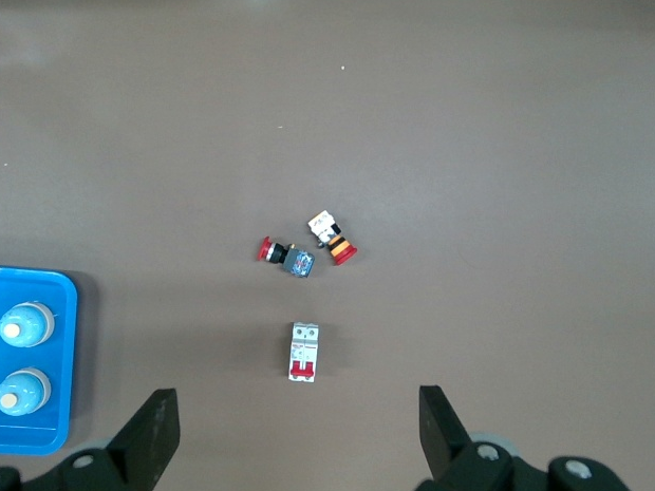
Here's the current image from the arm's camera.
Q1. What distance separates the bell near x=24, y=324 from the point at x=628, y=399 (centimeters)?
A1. About 90.0 cm, straight-line.

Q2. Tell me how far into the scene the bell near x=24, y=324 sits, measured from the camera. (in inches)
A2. It's roughly 22.1 in from the lens.

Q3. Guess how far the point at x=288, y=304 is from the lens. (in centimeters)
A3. Looks like 61.1 cm.

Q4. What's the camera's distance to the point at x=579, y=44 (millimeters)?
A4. Approximately 616 mm.

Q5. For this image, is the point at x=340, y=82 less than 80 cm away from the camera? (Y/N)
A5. Y

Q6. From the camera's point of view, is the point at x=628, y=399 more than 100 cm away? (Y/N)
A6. N

